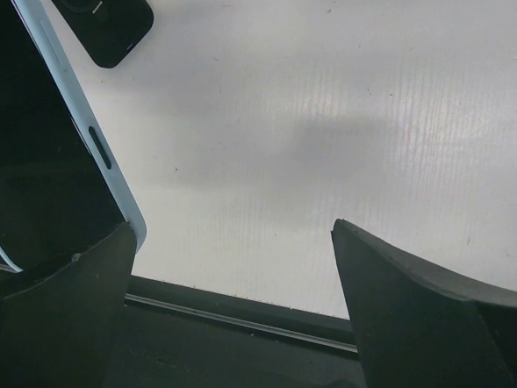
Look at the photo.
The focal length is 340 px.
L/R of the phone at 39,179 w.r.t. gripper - left
